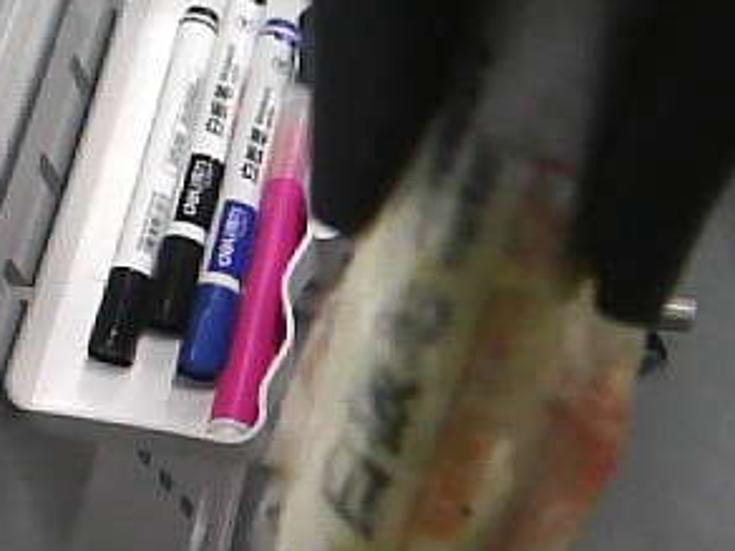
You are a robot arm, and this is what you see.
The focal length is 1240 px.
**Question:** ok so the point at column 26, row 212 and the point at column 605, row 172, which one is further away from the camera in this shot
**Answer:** point at column 26, row 212

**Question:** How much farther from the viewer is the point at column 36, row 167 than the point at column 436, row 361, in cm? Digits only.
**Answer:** 31

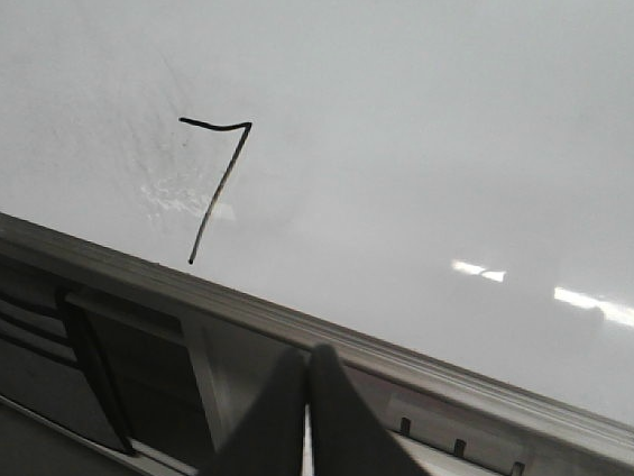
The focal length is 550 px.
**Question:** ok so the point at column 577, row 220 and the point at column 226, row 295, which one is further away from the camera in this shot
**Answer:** point at column 226, row 295

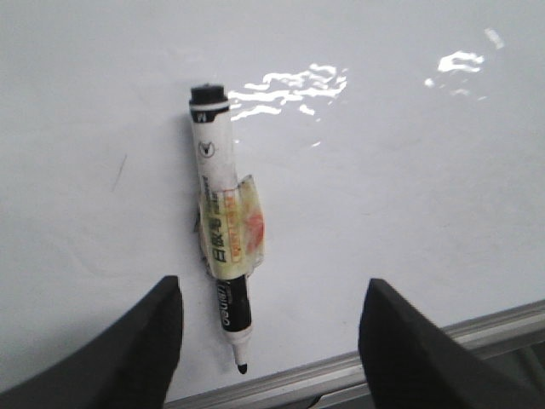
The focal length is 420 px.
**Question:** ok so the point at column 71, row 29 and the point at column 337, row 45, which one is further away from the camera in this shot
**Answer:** point at column 337, row 45

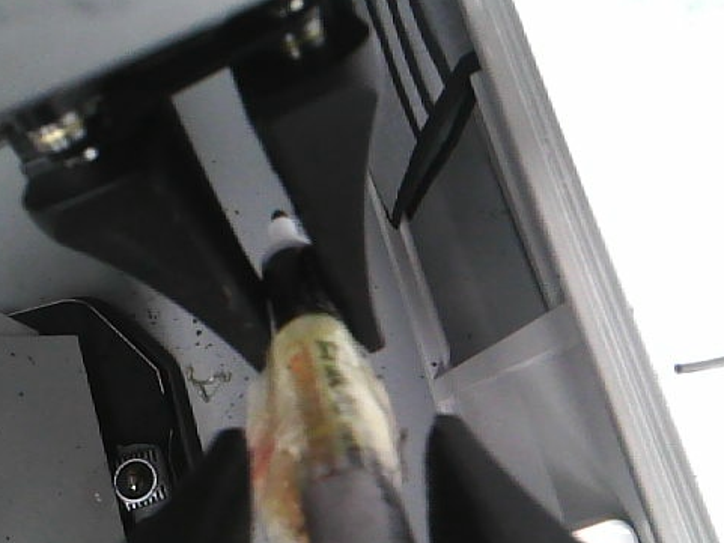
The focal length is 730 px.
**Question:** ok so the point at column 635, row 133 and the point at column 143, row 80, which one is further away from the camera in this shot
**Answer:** point at column 635, row 133

